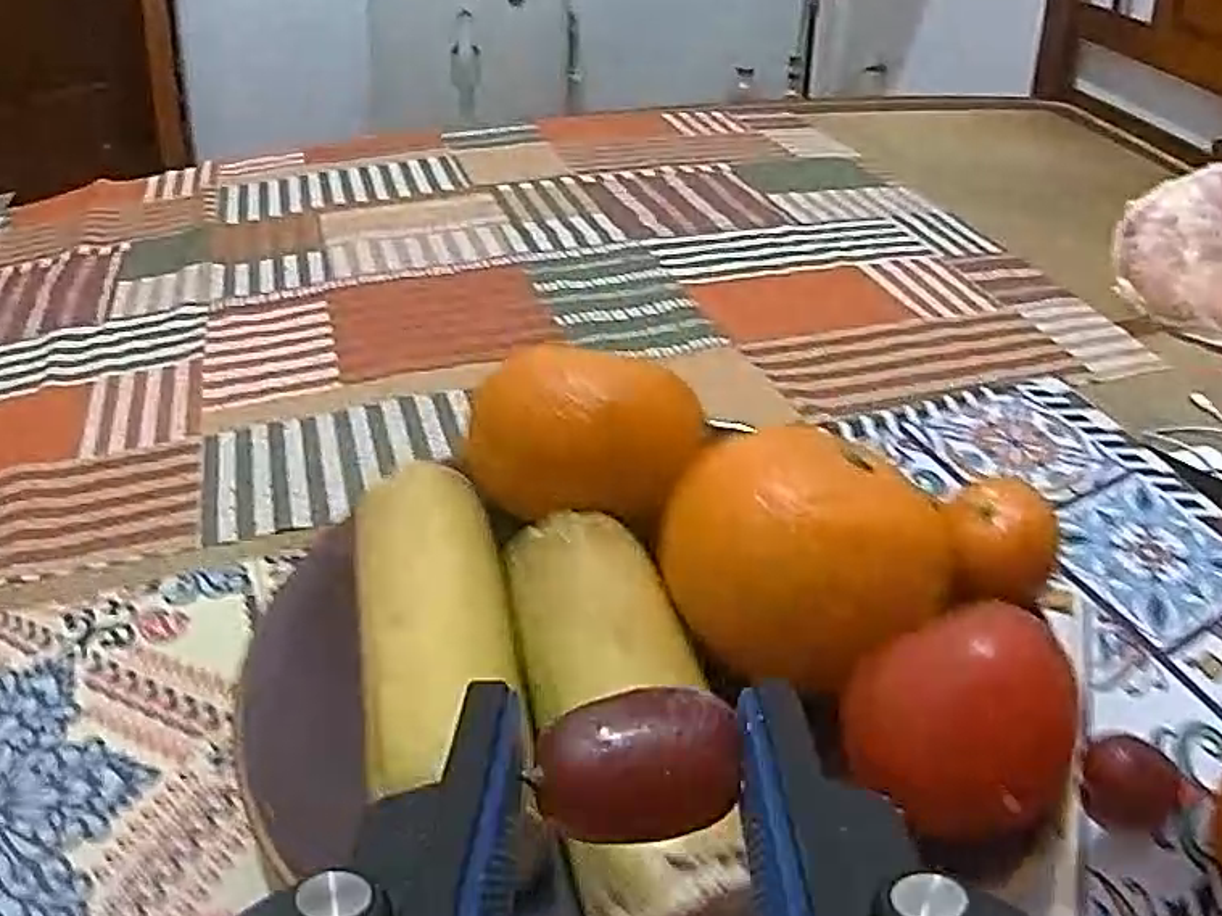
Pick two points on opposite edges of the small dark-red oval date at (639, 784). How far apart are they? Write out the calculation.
Actual size ≈ 1.9 cm
Edges: (639, 689), (639, 844)
Size in the image = 844 − 689 = 155 px
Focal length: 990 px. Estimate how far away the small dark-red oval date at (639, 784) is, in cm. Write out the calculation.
Distance = focal length × actual size ÷ size in the image = 990 × 1.9 ÷ 155 = 12.1 cm
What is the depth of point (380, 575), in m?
0.220
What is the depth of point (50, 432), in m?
0.665
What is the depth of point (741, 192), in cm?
108.1
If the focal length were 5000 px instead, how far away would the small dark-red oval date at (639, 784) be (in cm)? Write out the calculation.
Distance = focal length × actual size ÷ size in the image = 5000 × 1.9 ÷ 155 = 61.3 cm
